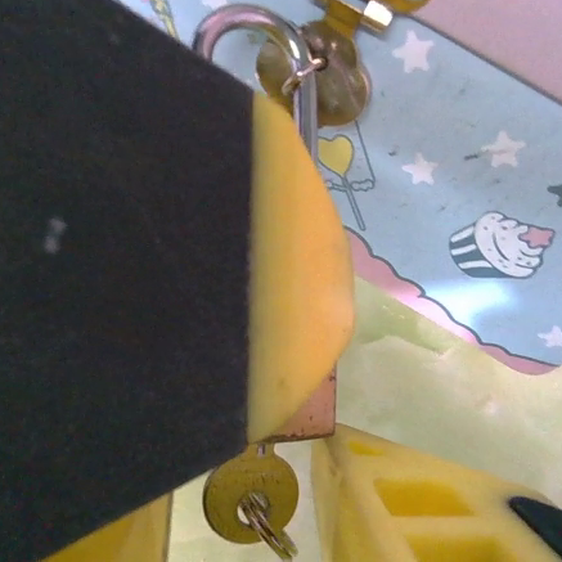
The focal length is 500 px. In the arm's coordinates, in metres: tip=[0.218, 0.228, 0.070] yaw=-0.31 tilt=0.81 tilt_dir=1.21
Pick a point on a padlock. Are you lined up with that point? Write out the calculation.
Padlock: pixel (319, 405)
Going straight down, the gripper lands at: (241, 450)
Offset right in the image ~ 0.011 m
Offset up in the image ~ 0.007 m
Image right, in the arm's axes = (cos(yaw), sin(yaw)) = (cos(-0.31), sin(-0.31)) = (0.952, -0.305)
Image up, in the arm's axes = (-sin(yaw), cos(yaw)) = (0.305, 0.952)
Move = offset right * image right + offset up * image up = 0.011 * (0.952, -0.305) + 0.007 * (0.305, 0.952) = (0.013, 0.003) m
Goal = tip + move = (0.218, 0.228) + (0.013, 0.003) = (0.231, 0.231) m
Distance to move = sqrt(0.013**2 + 0.003**2) = 0.013 m
Lined up (within 0.02 m)? 0.013 < 0.02, so yes
